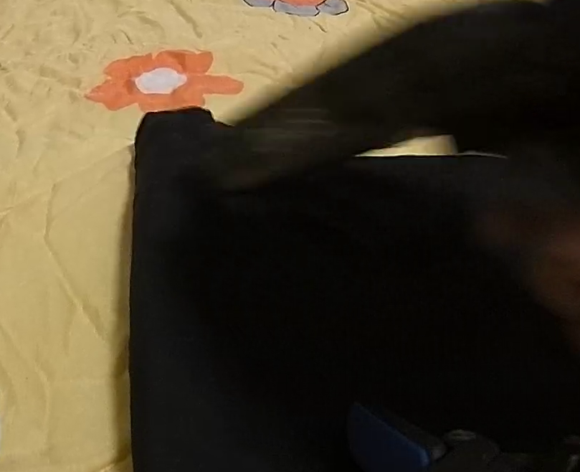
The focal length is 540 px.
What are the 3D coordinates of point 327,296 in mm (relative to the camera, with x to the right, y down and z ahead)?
(13, 21, 184)

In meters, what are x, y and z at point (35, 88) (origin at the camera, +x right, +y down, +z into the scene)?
(-0.153, -0.095, 0.296)

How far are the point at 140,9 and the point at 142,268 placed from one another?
316 mm

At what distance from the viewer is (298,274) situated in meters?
0.190

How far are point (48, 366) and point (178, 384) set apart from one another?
4.9 centimetres

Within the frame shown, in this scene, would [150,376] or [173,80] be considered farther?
[173,80]

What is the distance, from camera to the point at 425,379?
0.529 ft

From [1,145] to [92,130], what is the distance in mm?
50

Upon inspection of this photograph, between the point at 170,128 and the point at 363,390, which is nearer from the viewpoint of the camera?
the point at 363,390

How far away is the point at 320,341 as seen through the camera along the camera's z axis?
170 mm

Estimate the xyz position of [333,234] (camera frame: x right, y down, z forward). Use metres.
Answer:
(0.017, -0.001, 0.207)

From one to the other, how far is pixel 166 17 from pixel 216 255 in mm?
289

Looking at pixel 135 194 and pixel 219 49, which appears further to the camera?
pixel 219 49

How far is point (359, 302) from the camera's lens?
0.601 feet

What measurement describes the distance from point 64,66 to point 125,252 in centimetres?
18.8

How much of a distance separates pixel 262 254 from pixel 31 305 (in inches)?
3.45

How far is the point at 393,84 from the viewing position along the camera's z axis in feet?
0.375

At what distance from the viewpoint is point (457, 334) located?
0.174 metres

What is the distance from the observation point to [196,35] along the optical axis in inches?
14.92

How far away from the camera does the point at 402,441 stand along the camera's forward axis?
10.8 centimetres

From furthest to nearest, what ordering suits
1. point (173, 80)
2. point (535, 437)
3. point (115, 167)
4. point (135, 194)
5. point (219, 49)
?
point (219, 49)
point (173, 80)
point (115, 167)
point (135, 194)
point (535, 437)

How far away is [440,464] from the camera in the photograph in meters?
0.089

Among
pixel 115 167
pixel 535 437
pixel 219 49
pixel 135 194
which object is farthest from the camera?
pixel 219 49
